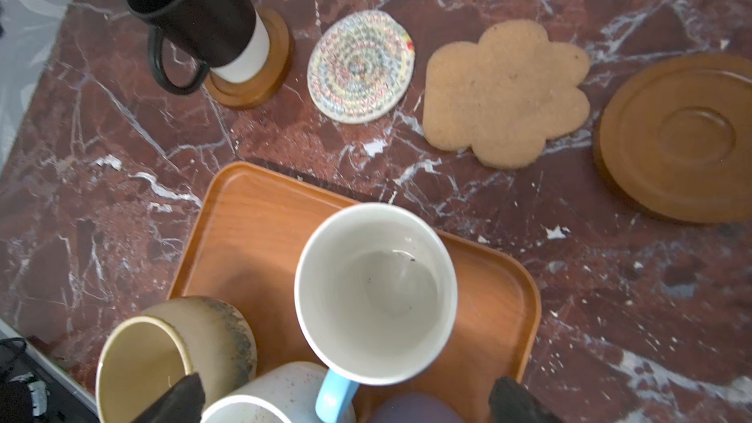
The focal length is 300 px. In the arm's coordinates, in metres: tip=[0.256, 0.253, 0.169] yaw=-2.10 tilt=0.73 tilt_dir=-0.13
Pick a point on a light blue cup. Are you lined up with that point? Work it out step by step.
Light blue cup: pixel (376, 292)
Going straight down, the gripper lands at: (379, 347)
Gap right in the image ~ -0.019 m
Gap up in the image ~ 0.024 m
Image right, in the arm's axes = (cos(yaw), sin(yaw)) = (cos(-2.10), sin(-2.10)) = (-0.505, -0.863)
Image up, in the arm's axes = (-sin(yaw), cos(yaw)) = (0.863, -0.505)
Move = gap right * image right + gap up * image up = -0.019 * (-0.505, -0.863) + 0.024 * (0.863, -0.505) = (0.030, 0.004) m
Target = tip + move = (0.256, 0.253) + (0.030, 0.004) = (0.286, 0.257) m
Length of the move = sqrt(0.030**2 + 0.004**2) = 0.030 m
Lined up (within 0.02 m)? 0.030 >= 0.02, so no
